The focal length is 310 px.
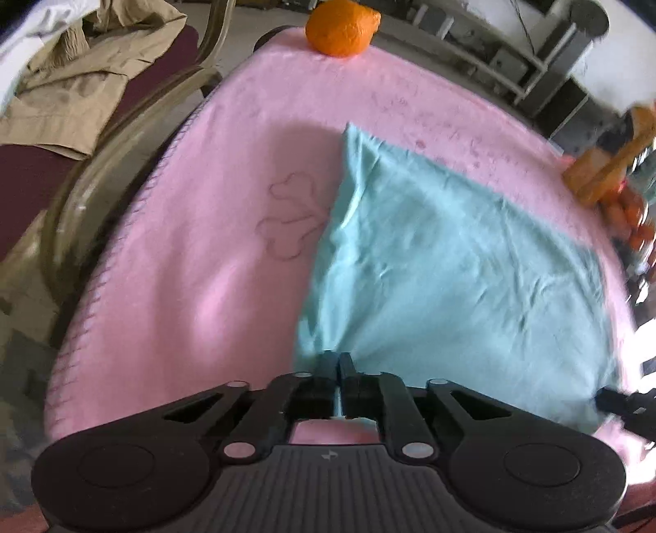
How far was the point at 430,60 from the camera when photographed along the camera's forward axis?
1570 mm

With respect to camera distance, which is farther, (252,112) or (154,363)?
(252,112)

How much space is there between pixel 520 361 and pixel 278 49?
0.447 meters

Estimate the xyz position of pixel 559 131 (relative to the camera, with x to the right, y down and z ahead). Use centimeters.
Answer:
(165.0, -115.1, 153.7)

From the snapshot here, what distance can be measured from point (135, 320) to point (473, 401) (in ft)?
0.524

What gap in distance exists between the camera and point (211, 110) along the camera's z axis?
222 millimetres

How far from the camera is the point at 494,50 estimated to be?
4.722 ft

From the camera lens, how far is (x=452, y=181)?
0.272 meters

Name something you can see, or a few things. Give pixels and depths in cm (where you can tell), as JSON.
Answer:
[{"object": "pink blanket", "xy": [197, 229], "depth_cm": 17.3}, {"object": "light blue cloth", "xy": [451, 261], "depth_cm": 22.2}, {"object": "orange", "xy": [342, 26]}]

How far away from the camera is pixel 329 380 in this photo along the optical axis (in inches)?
4.12

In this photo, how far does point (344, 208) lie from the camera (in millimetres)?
198

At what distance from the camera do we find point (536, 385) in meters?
0.201

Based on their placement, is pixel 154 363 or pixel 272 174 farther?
pixel 272 174

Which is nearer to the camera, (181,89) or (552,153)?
(181,89)

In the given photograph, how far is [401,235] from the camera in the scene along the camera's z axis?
0.213 meters

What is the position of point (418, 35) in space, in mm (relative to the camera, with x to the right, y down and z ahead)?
(609, -1787, 1523)

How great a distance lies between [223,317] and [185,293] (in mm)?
25
